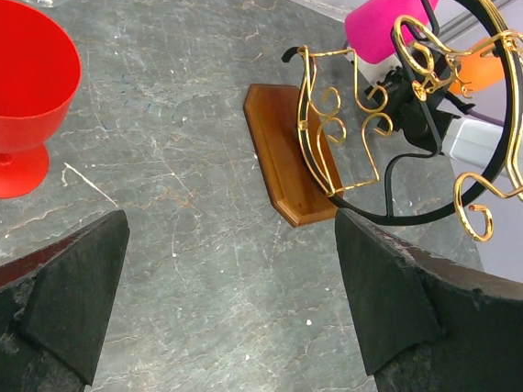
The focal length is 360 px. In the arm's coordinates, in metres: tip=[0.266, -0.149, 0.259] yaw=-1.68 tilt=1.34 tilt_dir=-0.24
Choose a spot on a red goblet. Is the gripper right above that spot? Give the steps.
Red goblet: pixel (7, 65)
Spot straight below the gripper: (101, 283)
Offset right in the image ≈ -0.110 m
Offset up in the image ≈ 0.136 m
Image right, in the arm's axes = (cos(yaw), sin(yaw)) = (cos(-1.68), sin(-1.68)) = (-0.109, -0.994)
Image up, in the arm's axes = (-sin(yaw), cos(yaw)) = (0.994, -0.109)
Move = offset right × image right + offset up × image up = -0.110 × (-0.109, -0.994) + 0.136 × (0.994, -0.109) = (0.147, 0.095) m
New position = tip + move = (0.266, -0.149) + (0.147, 0.095) = (0.413, -0.054) m
Length of the move = √(0.147² + 0.095²) = 0.175 m
Lined up (within 0.02 m)? 0.175 ≥ 0.02, so no
